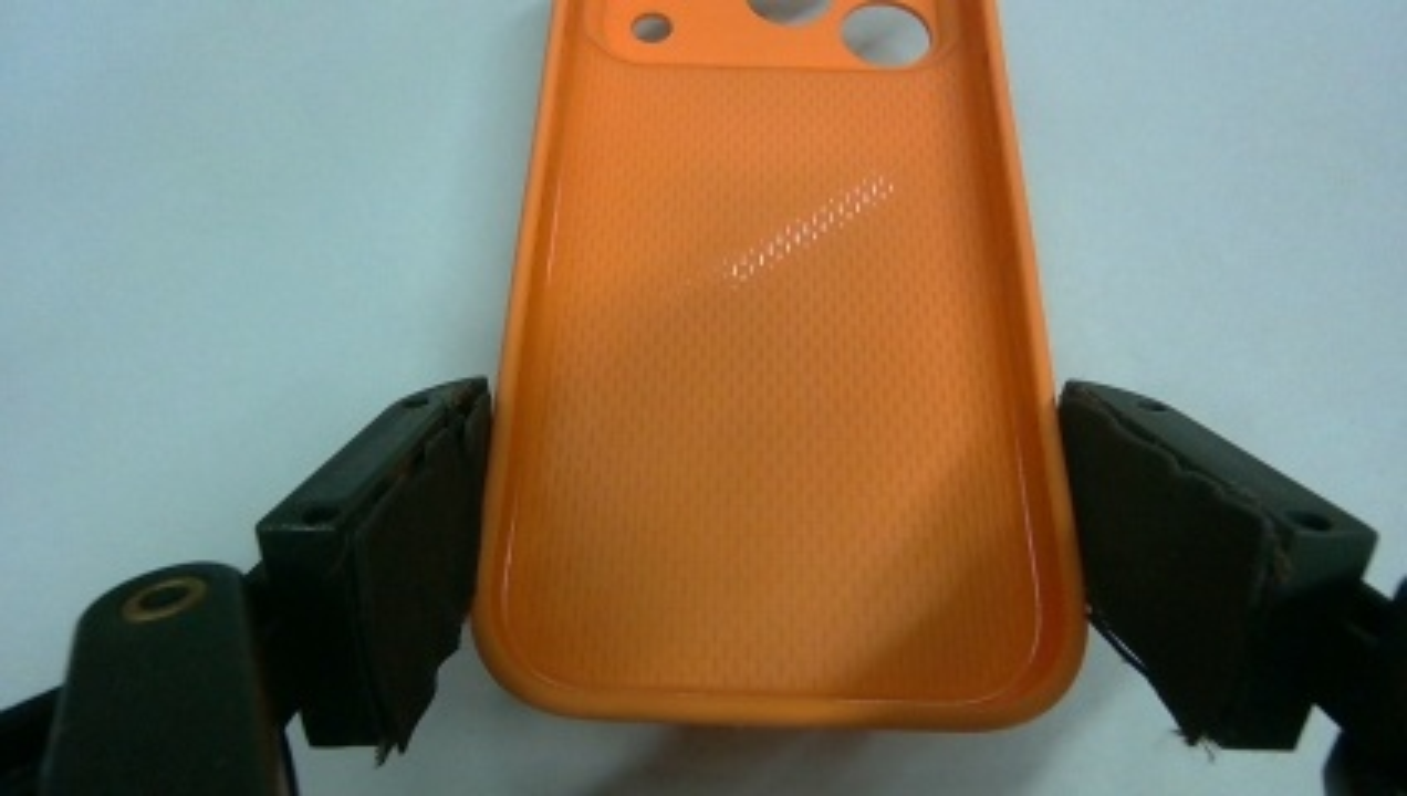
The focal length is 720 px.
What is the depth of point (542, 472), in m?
0.091
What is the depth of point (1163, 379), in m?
0.128
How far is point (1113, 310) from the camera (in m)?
0.133
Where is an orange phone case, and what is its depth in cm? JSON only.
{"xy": [778, 532], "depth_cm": 8.7}
